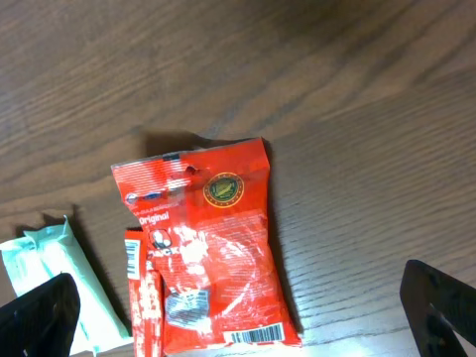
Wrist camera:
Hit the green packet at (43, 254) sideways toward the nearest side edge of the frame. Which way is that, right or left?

left

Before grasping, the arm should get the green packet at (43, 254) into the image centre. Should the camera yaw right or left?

left

